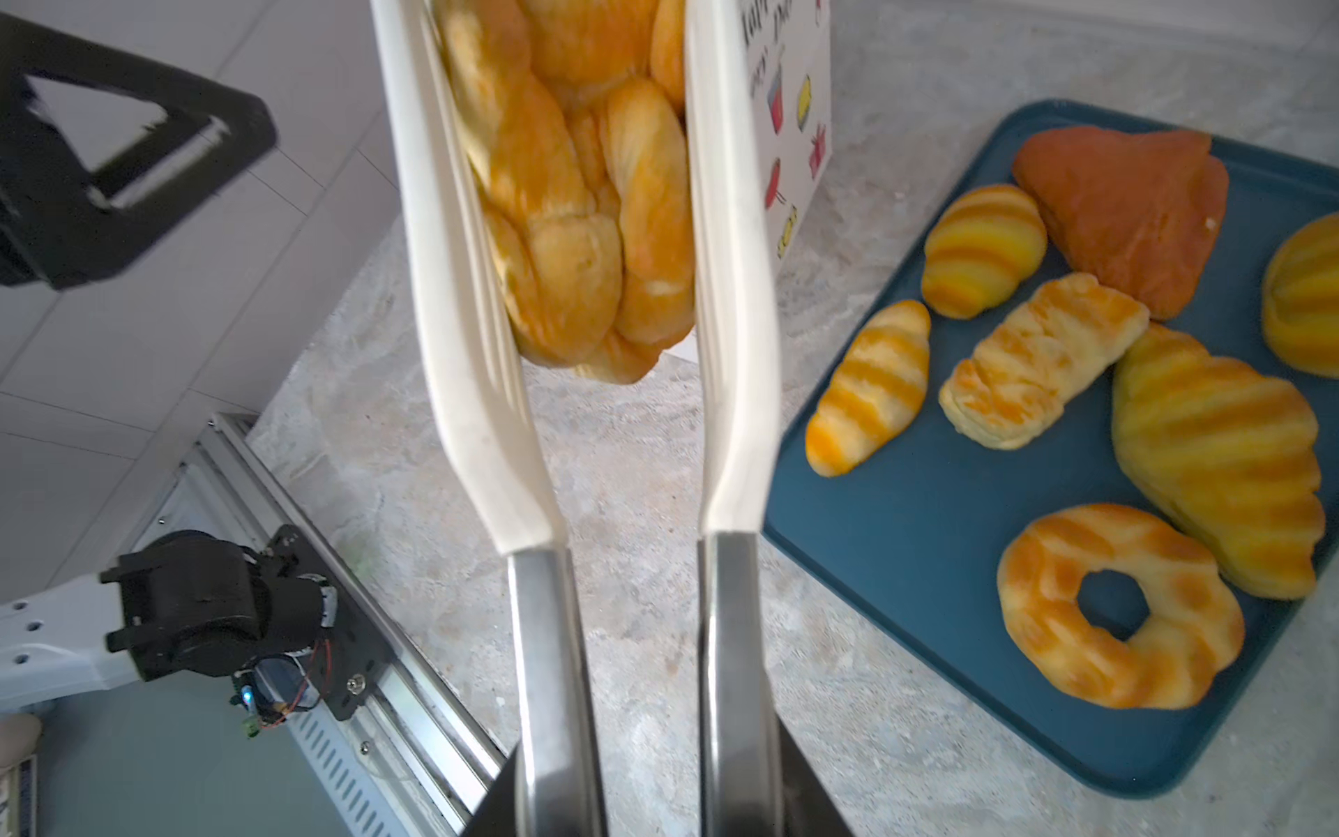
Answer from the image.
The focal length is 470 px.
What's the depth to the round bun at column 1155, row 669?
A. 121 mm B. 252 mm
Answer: B. 252 mm
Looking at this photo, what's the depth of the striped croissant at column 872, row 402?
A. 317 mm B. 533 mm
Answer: A. 317 mm
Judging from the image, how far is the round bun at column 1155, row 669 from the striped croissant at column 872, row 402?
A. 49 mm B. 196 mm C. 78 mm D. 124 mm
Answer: B. 196 mm
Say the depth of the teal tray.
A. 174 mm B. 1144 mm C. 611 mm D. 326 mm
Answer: D. 326 mm
